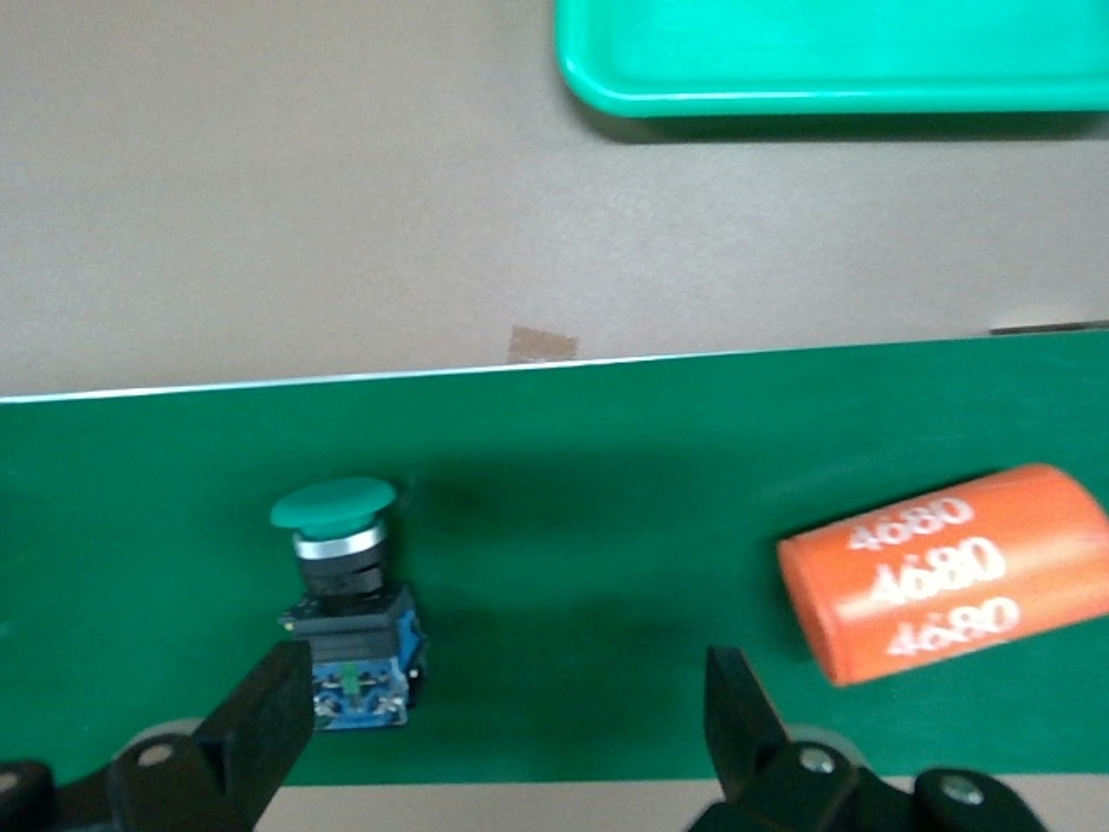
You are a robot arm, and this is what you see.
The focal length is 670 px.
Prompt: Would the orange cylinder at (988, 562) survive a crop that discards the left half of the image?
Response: yes

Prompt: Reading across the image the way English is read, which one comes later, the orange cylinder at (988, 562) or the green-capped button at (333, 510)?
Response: the orange cylinder

